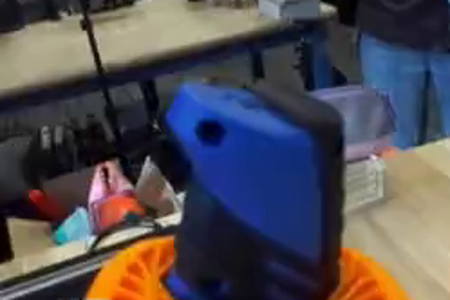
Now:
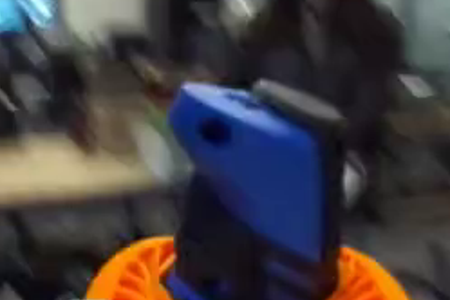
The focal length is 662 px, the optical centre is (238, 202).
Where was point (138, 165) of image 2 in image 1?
[251, 10]
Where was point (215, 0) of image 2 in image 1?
out of view
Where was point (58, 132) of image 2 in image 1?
out of view
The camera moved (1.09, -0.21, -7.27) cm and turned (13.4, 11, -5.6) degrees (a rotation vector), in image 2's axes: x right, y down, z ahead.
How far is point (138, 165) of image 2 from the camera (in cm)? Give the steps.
In image 1: (251, 10)
Lens distortion: small
Without the rotation = (251, 10) rotated by (-13.4, -11, 5.6) degrees = (135, 165)
Shift in x = 135 - 138 = -3 px, too small to triangulate
Estimated depth ≈ 278.8 cm
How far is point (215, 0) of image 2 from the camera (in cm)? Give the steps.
In image 1: out of view, so can't triangulate
Estimated depth ≈ 452.2 cm
